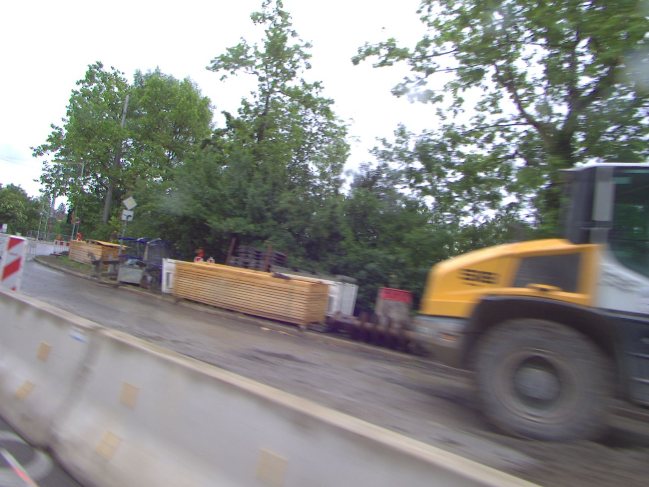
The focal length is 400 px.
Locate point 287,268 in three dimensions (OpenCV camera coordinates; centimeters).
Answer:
(-120, 77, 1285)

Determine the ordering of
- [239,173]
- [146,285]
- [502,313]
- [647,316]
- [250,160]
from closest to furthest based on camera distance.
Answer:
1. [647,316]
2. [502,313]
3. [146,285]
4. [250,160]
5. [239,173]

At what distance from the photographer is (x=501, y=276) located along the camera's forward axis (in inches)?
195

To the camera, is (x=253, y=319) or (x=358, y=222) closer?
(x=253, y=319)

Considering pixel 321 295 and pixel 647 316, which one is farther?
pixel 321 295

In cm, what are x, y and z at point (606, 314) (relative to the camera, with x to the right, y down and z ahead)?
(295, 72, 431)

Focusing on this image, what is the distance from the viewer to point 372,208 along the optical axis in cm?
1432

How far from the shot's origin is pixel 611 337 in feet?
14.4

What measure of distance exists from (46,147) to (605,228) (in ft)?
102

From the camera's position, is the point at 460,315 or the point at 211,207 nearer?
the point at 460,315

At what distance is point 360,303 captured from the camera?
44.1ft

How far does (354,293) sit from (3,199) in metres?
53.1

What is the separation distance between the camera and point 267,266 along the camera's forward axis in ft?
37.8

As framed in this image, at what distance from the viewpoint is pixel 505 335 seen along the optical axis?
4.40 m

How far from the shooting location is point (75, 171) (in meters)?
30.2

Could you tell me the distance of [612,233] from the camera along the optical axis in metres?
4.48

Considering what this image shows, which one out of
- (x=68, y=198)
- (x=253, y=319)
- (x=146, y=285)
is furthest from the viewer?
(x=68, y=198)

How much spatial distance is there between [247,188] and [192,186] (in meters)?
1.88

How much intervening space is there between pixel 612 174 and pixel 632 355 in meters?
1.89

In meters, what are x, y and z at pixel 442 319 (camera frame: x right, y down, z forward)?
(1.44, 0.90, 4.94)

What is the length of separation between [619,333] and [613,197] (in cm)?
147

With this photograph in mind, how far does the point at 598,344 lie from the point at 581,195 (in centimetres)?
200

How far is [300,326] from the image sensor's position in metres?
9.88
